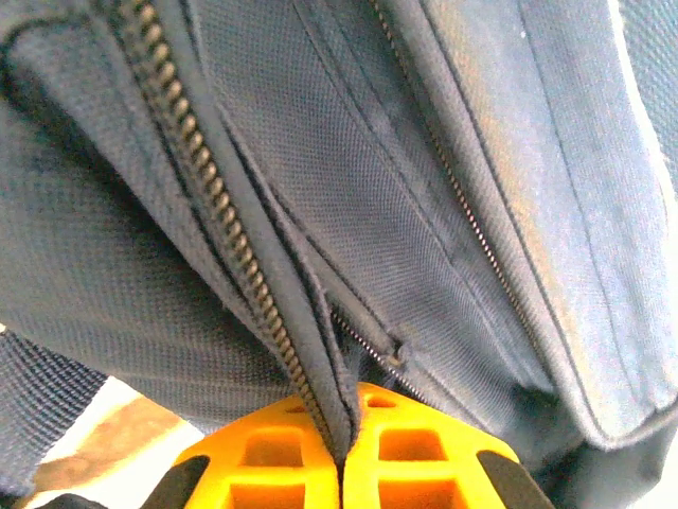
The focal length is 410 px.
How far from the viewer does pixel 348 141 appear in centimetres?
8.0

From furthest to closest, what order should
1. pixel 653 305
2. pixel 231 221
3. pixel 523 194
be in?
pixel 653 305 > pixel 523 194 > pixel 231 221

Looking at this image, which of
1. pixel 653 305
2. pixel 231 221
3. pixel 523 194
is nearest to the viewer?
pixel 231 221

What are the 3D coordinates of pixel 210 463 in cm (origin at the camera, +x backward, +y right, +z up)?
(-6.1, -1.9, -3.2)

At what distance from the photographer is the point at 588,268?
11.2 cm

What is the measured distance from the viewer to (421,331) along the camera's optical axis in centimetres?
9.4

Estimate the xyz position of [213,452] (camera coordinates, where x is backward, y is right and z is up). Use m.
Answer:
(-0.064, -0.019, -0.031)

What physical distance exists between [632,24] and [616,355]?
9.3 cm

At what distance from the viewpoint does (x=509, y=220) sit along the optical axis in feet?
0.297

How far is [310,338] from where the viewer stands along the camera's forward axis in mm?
67

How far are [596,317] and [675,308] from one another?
1.25 inches

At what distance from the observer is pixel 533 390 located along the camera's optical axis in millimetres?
125

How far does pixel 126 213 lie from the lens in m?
0.068

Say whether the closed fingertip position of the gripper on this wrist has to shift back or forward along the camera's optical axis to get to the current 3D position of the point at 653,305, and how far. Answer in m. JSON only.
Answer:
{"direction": "forward", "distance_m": 0.031}

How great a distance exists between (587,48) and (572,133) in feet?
0.060

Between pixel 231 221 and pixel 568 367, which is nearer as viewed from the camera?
pixel 231 221

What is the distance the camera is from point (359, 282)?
85 mm

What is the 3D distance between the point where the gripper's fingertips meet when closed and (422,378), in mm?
20

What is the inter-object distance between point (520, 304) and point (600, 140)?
0.045 m

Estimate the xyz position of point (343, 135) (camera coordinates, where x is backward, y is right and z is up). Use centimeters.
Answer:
(-7.9, 0.2, 2.2)

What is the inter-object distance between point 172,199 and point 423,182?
0.165 feet

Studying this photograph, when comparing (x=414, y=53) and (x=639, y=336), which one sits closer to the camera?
(x=414, y=53)

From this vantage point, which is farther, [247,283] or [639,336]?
[639,336]

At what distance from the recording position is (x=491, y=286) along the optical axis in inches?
3.92

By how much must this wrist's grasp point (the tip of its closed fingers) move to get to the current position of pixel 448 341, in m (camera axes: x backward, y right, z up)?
(-0.006, 0.027, 0.013)

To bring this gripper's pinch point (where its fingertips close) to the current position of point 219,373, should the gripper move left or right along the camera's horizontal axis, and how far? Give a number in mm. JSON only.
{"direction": "left", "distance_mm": 24}

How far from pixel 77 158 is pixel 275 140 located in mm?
32
